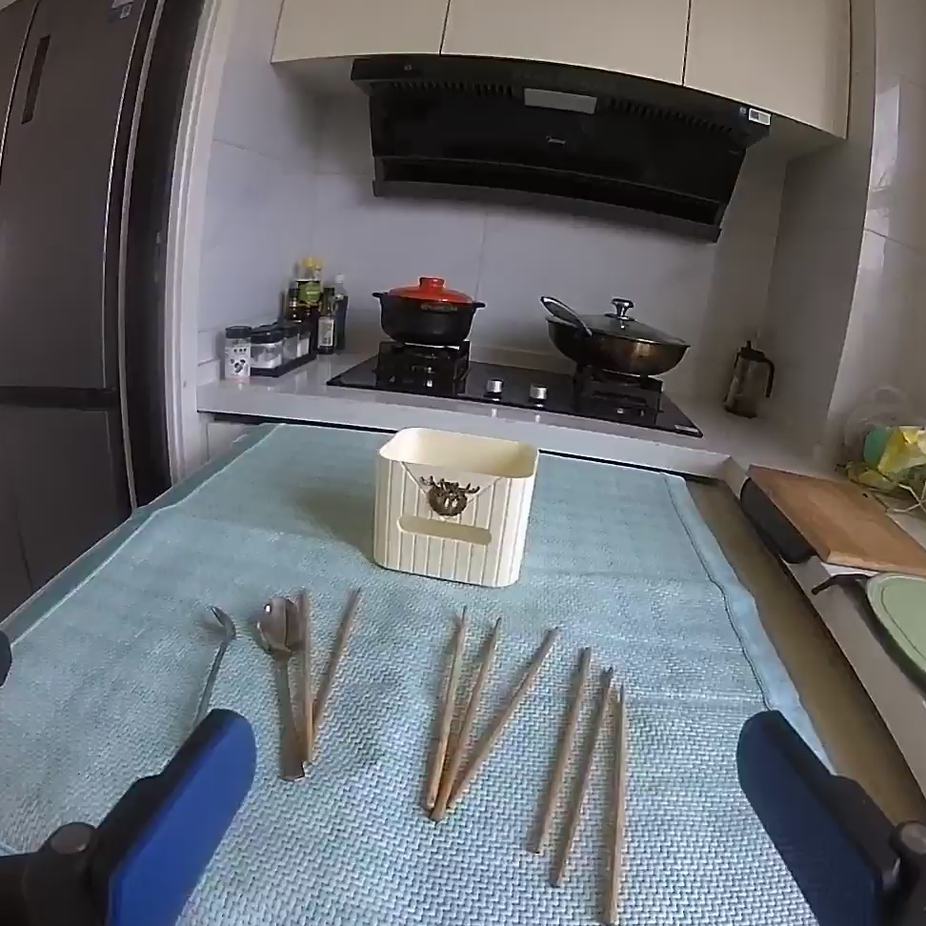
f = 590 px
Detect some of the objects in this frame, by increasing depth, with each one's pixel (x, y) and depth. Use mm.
1. metal spoon: [278, 627]; 488 mm
2. cream plastic container: [450, 505]; 588 mm
3. black range hood: [575, 139]; 1119 mm
4. black pot with orange lid: [428, 311]; 1176 mm
5. black gas stove: [440, 372]; 1233 mm

